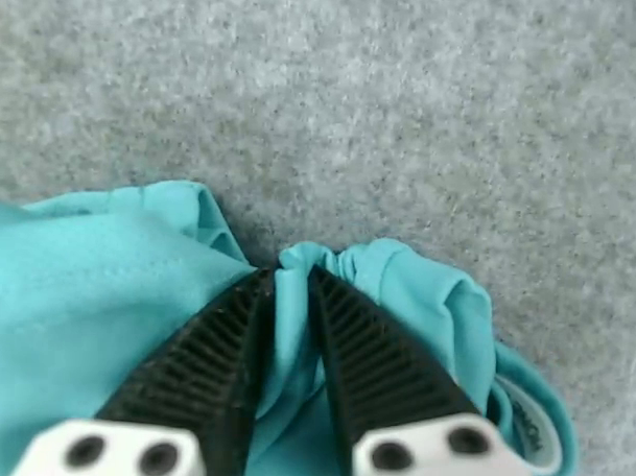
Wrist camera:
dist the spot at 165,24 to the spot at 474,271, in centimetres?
roughly 10.5 centimetres

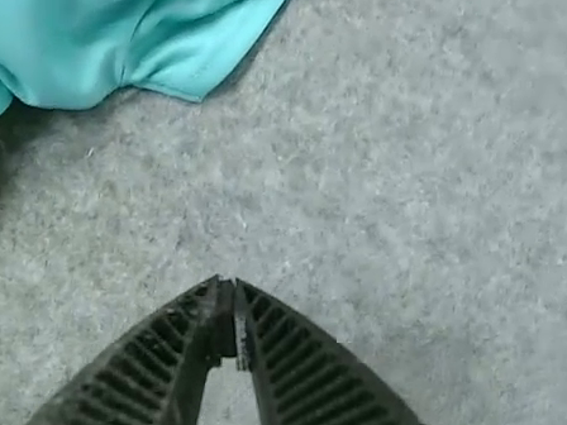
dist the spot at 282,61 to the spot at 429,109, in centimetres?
roughly 8.3 centimetres

